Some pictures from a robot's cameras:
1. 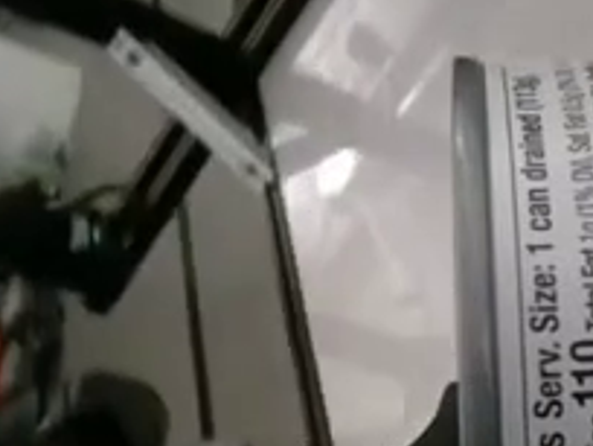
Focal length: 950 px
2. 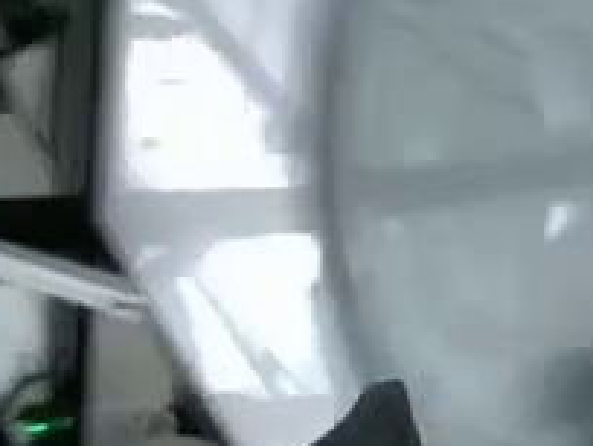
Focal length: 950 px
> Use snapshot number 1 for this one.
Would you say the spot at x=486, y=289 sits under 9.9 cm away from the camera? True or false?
true
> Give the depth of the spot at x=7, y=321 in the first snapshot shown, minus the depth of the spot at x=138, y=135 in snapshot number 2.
326.9 cm
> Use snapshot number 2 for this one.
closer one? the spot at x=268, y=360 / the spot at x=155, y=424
the spot at x=268, y=360
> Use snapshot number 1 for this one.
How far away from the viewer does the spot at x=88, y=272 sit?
approx. 89.6 cm
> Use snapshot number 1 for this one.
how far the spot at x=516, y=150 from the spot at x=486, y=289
approx. 1.4 cm
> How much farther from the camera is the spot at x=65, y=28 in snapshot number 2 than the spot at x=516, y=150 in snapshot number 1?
67.7 cm
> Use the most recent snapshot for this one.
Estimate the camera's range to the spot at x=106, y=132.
approx. 75.8 cm
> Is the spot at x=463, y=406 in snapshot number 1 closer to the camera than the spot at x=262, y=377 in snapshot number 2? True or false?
true
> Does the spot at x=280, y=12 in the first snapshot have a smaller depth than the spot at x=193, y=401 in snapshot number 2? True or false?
false
